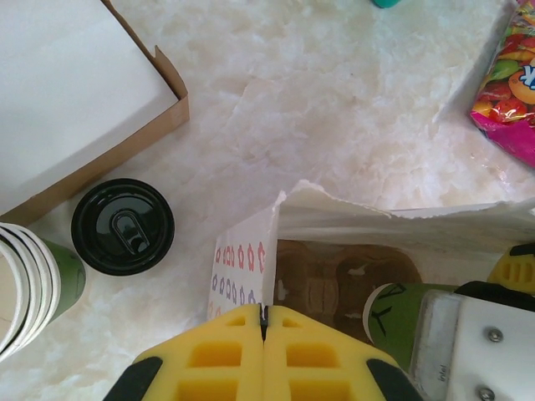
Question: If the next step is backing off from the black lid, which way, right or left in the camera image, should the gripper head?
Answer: Right

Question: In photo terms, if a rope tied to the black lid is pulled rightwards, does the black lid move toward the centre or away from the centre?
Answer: Toward the centre

